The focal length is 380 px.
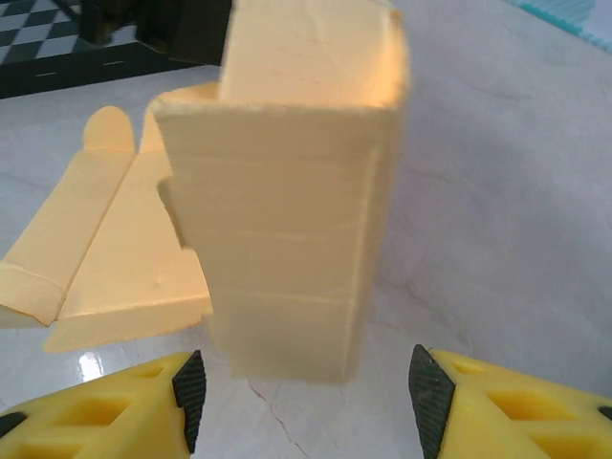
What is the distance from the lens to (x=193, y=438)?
3.49 inches

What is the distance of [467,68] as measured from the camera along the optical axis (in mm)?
403

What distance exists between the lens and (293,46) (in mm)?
79

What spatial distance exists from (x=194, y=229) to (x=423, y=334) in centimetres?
20.6

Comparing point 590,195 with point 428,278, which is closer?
point 428,278

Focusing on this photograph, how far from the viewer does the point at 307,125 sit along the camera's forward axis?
62 mm

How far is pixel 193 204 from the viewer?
2.99 inches

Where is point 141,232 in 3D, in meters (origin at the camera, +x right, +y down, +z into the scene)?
(-0.087, 0.001, 0.203)

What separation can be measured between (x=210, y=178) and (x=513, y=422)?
6.6 cm

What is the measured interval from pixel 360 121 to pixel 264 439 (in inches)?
8.43

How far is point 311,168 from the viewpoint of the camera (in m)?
0.07

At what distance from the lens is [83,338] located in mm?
157

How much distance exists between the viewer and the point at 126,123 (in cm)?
26.2

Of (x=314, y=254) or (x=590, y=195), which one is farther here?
(x=590, y=195)

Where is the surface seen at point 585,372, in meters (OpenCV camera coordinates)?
(0.171, 0.085, 0.224)

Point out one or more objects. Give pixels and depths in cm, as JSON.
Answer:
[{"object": "upright end panel", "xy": [287, 239], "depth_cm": 8.1}]

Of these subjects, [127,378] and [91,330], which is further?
[91,330]

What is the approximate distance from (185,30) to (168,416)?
0.20m
